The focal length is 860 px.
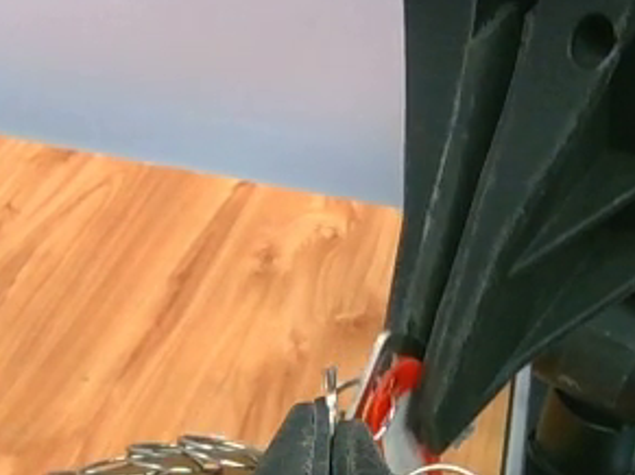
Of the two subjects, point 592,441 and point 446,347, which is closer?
point 446,347

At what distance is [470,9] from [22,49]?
0.745 m

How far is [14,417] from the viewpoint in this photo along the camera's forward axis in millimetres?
539

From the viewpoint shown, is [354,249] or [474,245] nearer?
[474,245]

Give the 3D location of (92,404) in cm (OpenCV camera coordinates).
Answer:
(-14.7, 10.9, 55.1)

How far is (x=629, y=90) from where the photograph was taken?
0.175m

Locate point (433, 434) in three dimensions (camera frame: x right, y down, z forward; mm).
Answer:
(22, 38, 163)

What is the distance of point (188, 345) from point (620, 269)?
447 millimetres

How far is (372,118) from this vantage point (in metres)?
0.783

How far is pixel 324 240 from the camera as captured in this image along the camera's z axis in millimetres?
712

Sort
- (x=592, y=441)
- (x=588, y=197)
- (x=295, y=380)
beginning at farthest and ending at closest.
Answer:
(x=295, y=380)
(x=592, y=441)
(x=588, y=197)

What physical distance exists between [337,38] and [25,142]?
12.08 inches

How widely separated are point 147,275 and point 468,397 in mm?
522

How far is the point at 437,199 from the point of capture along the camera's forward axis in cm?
16.8

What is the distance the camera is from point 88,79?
0.832 meters

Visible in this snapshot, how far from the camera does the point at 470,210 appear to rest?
0.551ft

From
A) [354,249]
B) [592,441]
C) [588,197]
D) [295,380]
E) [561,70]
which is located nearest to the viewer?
[561,70]

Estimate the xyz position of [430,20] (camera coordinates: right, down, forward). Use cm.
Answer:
(2.2, -4.2, 17.1)

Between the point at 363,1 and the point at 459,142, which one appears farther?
the point at 363,1

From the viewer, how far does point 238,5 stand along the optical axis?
754 mm

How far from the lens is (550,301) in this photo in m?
0.181

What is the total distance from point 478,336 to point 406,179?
35 mm

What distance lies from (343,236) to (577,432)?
291 mm
